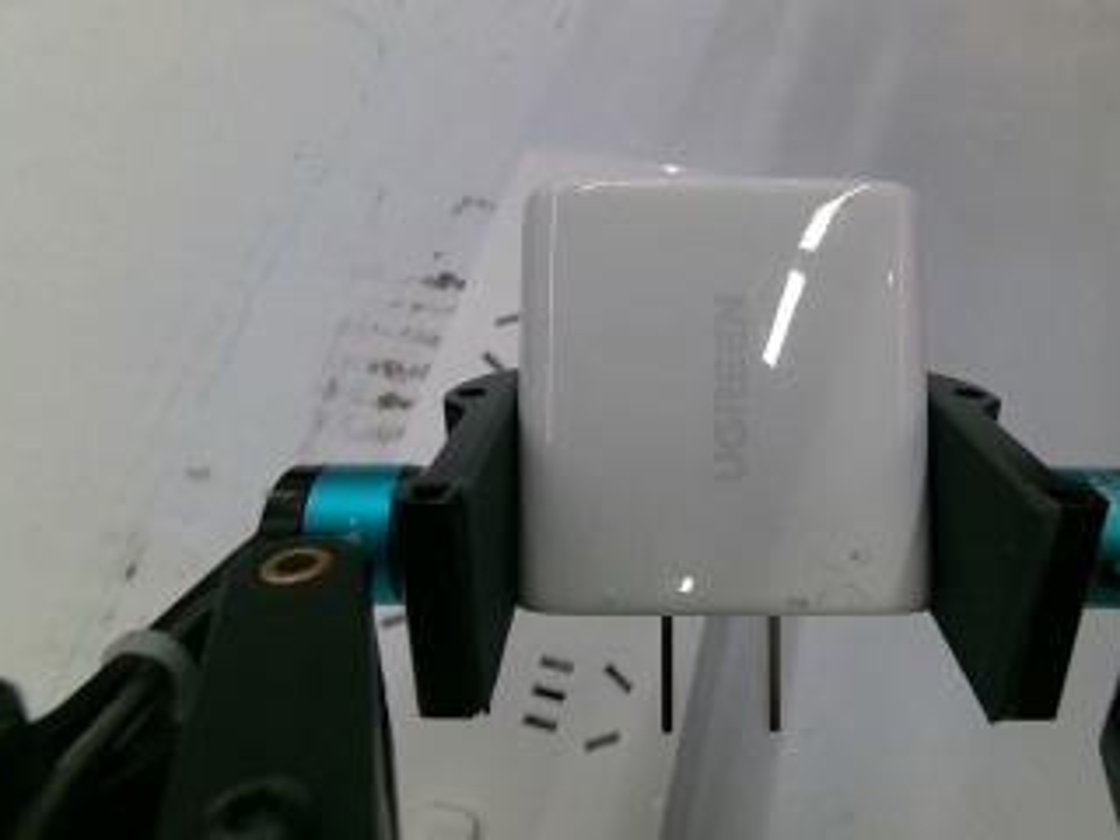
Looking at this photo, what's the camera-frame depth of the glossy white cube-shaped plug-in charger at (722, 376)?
About 7.5 cm
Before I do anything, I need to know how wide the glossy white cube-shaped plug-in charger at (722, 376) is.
About 4.1 cm
